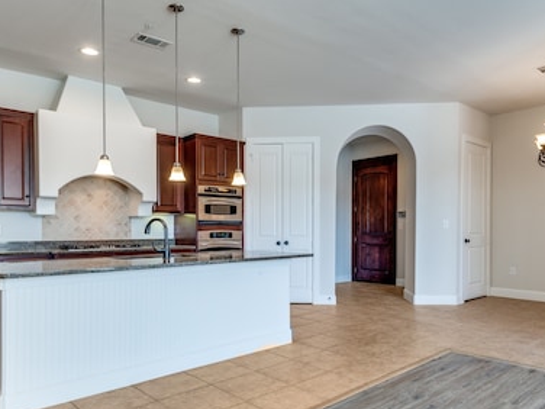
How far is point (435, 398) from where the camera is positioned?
110 inches

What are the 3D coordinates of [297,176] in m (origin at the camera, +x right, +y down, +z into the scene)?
(0.37, -0.39, 6.27)

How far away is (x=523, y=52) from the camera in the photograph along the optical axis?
444 centimetres

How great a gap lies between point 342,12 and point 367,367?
2877mm

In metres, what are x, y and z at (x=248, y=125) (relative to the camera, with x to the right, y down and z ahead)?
(-0.35, -1.14, 6.43)

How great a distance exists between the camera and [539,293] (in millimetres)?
6432

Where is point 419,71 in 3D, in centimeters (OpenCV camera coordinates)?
(166, -148, 498)

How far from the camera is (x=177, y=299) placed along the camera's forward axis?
132 inches

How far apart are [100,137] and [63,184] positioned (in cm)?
71

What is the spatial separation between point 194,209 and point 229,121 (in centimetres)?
167

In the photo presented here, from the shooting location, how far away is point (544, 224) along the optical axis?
6422mm

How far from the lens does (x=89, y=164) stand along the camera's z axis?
4932 mm

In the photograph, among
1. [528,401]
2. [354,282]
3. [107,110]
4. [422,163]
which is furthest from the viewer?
[354,282]

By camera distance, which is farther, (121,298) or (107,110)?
(107,110)

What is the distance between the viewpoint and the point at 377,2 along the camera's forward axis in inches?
136

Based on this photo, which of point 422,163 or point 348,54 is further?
point 422,163

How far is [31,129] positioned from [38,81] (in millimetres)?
714

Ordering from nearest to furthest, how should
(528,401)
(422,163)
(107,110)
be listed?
(528,401) < (107,110) < (422,163)

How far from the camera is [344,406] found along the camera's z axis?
2.66 metres

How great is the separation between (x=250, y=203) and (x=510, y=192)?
4.12m

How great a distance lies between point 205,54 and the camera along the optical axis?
14.8 feet

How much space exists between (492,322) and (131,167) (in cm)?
468
